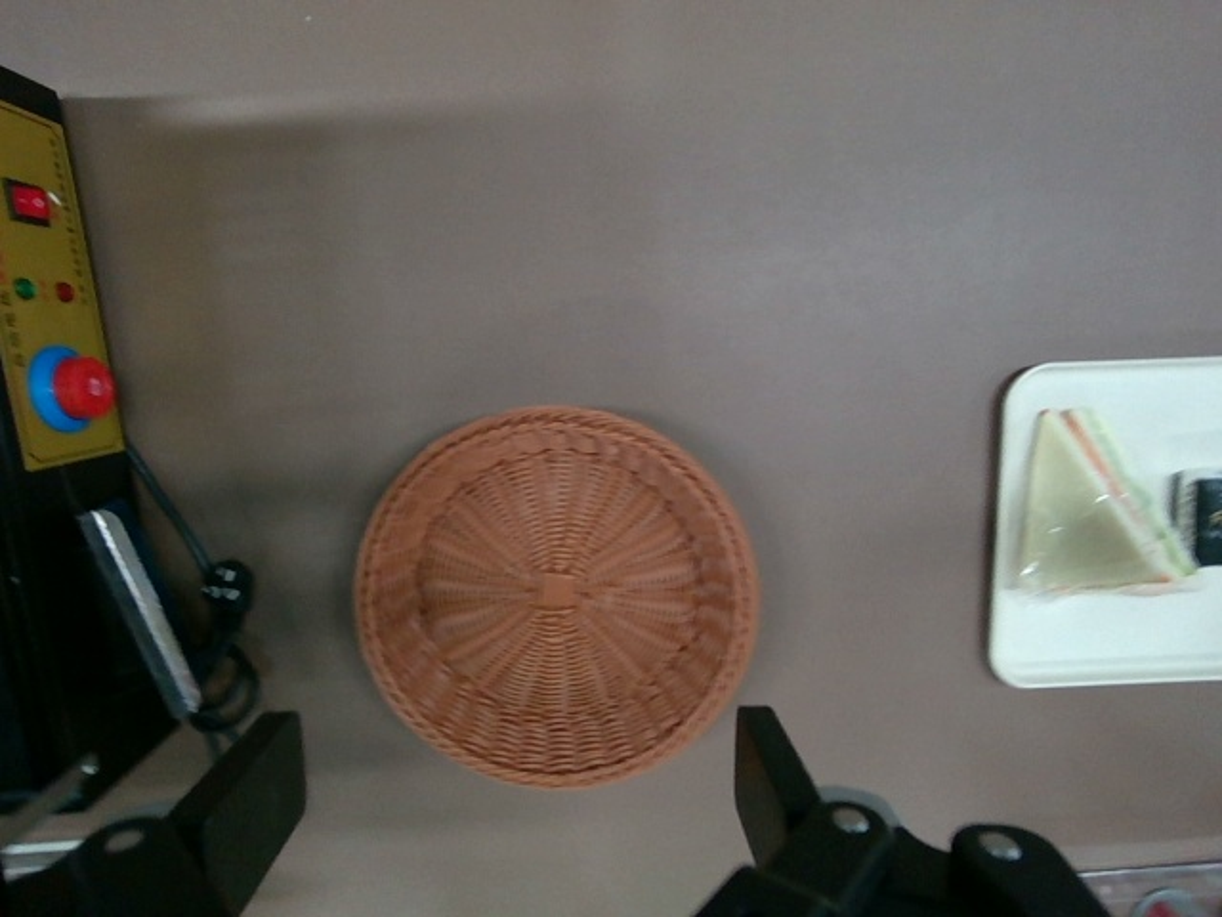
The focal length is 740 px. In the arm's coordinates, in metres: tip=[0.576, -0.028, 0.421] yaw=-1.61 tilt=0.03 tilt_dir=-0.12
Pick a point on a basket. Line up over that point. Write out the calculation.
Basket: at (558, 583)
Going straight down, the gripper lands at: (596, 466)
Gap right in the image: about -0.031 m
Gap up in the image: about -0.094 m
Image right, in the arm's axes = (cos(yaw), sin(yaw)) = (cos(-1.61), sin(-1.61)) = (-0.039, -0.999)
Image up, in the arm's axes = (-sin(yaw), cos(yaw)) = (0.999, -0.039)
Move = gap right * image right + gap up * image up = -0.031 * (-0.039, -0.999) + (-0.094) * (0.999, -0.039) = (-0.093, 0.035) m
New position = tip + move = (0.576, -0.028) + (-0.093, 0.035) = (0.483, 0.007) m
Length of the move = sqrt((-0.093)^2 + 0.035^2) = 0.099 m
Lined up before moving (within 0.02 m)? 0.099 >= 0.02, so no
